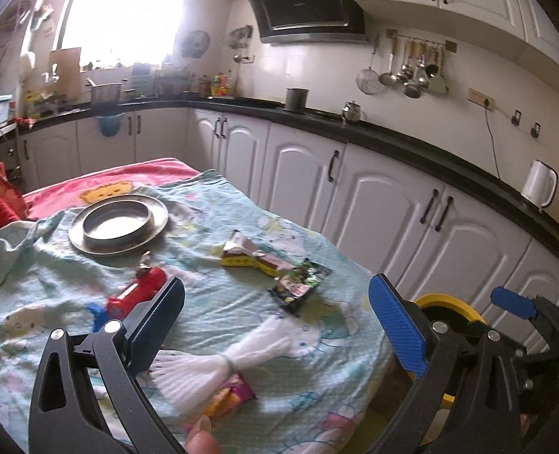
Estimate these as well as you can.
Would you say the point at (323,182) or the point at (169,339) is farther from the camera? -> the point at (323,182)
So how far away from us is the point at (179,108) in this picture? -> 133.3 centimeters
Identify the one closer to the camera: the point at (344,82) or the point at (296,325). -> the point at (296,325)
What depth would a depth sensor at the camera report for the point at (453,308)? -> 38.1 centimeters
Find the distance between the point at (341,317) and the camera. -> 27.5 centimeters
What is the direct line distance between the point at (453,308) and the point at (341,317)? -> 33.9 centimeters
